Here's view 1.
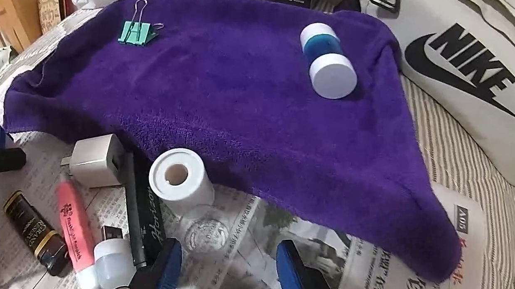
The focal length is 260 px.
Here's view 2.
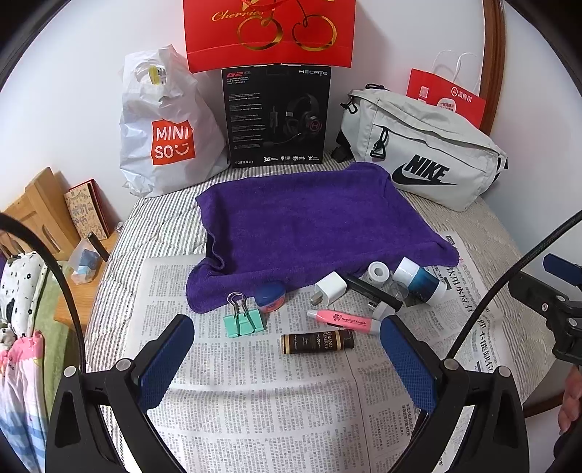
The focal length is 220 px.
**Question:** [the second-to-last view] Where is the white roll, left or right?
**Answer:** Left.

